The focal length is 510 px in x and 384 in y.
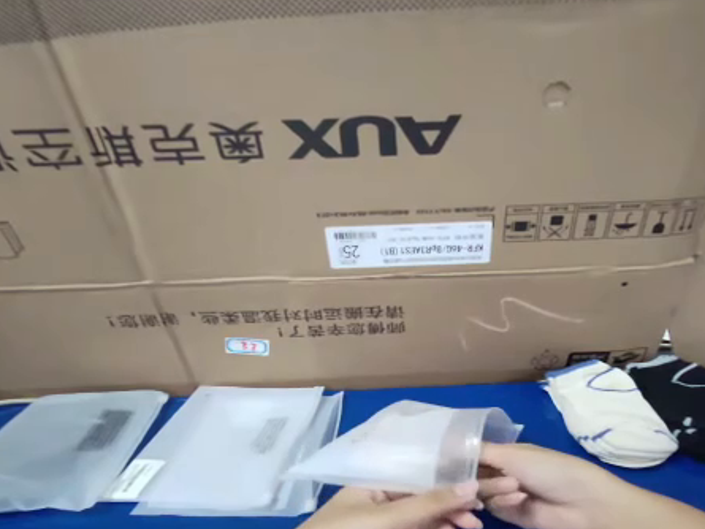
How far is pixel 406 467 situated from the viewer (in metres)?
0.302

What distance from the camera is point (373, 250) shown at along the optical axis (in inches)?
18.59

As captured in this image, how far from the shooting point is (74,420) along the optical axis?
0.478m

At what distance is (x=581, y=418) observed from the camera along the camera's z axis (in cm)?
42.2

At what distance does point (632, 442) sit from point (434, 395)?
21.2 cm

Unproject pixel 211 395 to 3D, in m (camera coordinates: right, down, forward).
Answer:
(-0.150, 0.184, 0.533)

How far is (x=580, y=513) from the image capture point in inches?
10.13

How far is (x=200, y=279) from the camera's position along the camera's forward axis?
1.661ft

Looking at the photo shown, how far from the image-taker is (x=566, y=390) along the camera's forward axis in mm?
474

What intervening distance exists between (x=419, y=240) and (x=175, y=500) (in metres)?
0.350

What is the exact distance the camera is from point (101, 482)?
394 mm

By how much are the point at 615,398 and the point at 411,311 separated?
9.16 inches

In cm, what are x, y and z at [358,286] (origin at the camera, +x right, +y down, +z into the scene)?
(0.8, 2.9, 49.4)

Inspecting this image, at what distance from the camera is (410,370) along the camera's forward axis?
532 millimetres

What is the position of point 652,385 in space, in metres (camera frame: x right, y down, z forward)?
(0.309, 0.158, 0.470)

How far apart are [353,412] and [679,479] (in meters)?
0.306
